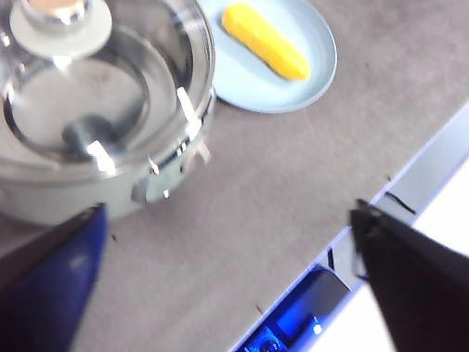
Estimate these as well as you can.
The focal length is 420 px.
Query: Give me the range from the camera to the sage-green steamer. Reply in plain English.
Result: 30.9 centimeters from the camera.
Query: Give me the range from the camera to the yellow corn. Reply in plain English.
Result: 51.7 centimeters from the camera.
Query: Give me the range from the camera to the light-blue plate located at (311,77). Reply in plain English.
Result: 53.6 centimeters from the camera.
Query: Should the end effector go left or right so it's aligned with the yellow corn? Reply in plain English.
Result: That's right.
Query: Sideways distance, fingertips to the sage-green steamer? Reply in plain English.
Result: Maybe 13.9 centimeters to the left.
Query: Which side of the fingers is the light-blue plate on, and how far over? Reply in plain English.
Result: Estimate: 10.4 centimeters to the right.
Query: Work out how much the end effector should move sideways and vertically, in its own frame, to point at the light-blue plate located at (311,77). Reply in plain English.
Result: The gripper should go 10.4 centimeters to the right and 5.4 centimeters down.
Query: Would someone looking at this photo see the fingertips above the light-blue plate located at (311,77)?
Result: No.
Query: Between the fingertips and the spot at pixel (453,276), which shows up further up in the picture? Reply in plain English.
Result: The fingertips are further up in the picture.
